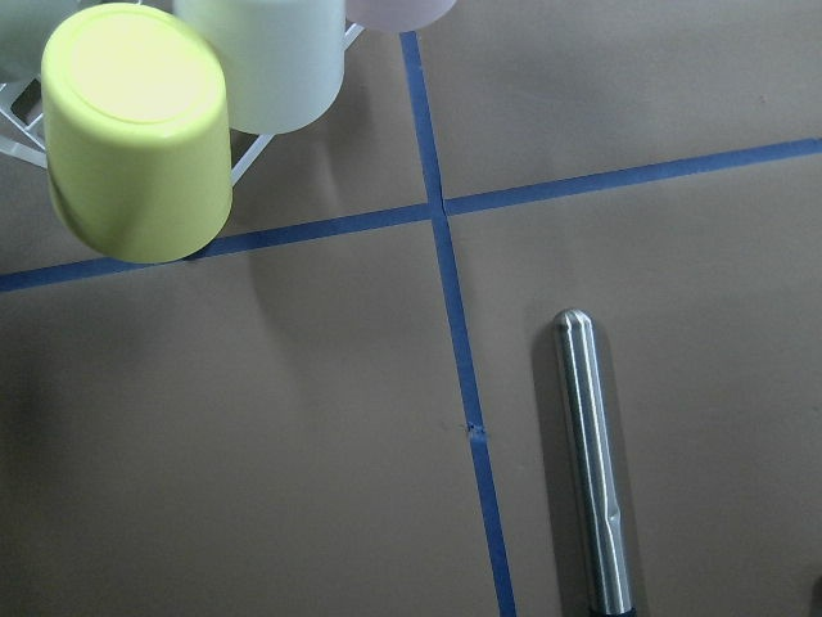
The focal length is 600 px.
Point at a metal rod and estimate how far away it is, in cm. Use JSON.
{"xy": [609, 584], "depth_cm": 33.8}
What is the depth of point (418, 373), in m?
0.351
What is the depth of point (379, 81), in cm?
34.9
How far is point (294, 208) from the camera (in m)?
0.348
